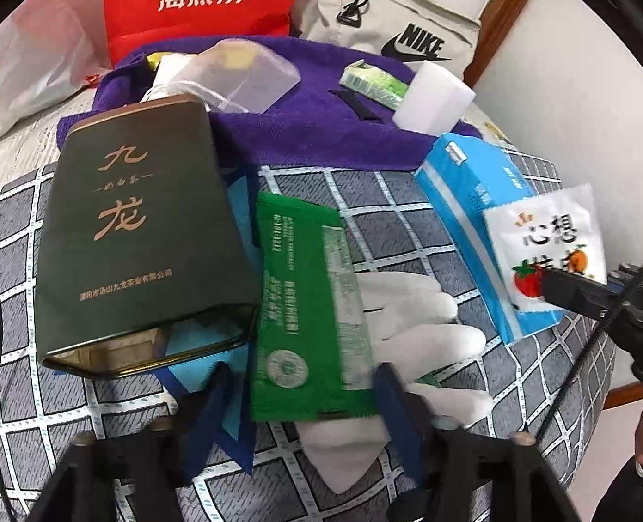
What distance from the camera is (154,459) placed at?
0.161 ft

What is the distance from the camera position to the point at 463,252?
0.20 meters

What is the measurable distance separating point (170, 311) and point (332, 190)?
0.15m

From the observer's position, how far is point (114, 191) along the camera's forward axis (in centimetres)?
7.9

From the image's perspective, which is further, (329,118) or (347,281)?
(329,118)

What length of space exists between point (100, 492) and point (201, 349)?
84 millimetres

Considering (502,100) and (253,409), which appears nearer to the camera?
(253,409)

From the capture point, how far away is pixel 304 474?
3.96 inches

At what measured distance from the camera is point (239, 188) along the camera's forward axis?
0.555 feet

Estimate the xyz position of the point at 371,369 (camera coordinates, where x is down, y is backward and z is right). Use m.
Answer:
(0.048, -0.120, 0.023)

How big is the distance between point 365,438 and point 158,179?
13.4cm

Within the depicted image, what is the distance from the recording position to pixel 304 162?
0.626 feet

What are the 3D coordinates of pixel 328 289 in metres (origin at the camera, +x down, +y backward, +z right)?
(0.014, -0.140, 0.004)

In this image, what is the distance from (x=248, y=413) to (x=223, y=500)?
4.5 cm

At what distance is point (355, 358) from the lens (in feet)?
0.40

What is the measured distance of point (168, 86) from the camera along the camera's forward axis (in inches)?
6.33

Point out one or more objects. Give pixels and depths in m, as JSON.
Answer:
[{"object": "green packet", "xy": [308, 316], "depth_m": 0.126}, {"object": "white glove", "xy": [414, 325], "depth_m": 0.139}, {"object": "dark green tea tin", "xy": [137, 247], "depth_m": 0.073}]

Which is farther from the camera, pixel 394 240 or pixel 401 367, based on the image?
pixel 394 240
